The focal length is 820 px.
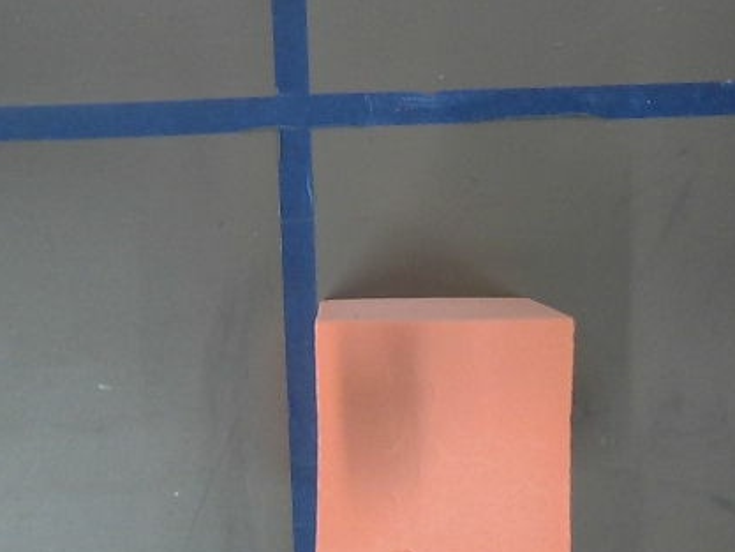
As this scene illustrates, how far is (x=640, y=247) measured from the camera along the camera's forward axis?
24.4cm

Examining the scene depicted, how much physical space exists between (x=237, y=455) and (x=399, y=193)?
9.4cm

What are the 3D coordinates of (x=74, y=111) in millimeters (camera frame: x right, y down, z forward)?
(-85, -47, 242)

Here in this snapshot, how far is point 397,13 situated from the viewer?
0.240 m

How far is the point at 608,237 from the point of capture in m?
0.244

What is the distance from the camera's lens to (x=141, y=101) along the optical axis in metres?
0.242

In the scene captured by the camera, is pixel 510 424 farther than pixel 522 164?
No

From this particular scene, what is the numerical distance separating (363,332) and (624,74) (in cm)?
11.7

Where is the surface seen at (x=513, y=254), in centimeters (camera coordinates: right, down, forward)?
(4.4, -0.6, 24.4)

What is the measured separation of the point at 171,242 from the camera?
0.245m

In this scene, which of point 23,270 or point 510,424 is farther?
point 23,270

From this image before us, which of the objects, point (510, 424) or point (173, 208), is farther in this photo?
point (173, 208)

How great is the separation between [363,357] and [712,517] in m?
0.137

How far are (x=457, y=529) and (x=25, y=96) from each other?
0.565 ft

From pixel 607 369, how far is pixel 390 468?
3.53 inches

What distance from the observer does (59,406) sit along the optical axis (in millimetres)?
248

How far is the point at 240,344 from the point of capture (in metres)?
0.247

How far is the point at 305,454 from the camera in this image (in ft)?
0.816

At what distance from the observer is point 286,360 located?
0.811 feet

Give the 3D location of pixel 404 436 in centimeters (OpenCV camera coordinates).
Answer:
(0.9, 3.7, 18.9)

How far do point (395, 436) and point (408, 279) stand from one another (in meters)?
0.067
